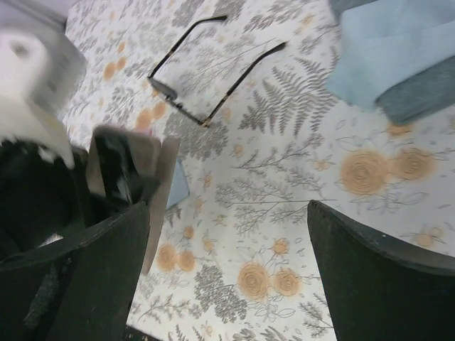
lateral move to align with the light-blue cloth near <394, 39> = 14.7 centimeters to the right
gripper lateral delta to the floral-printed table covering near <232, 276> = 0.5 centimeters to the right
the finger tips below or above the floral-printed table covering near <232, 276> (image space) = above
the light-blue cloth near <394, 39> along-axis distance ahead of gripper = 16.6 centimeters
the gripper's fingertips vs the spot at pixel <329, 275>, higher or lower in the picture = higher
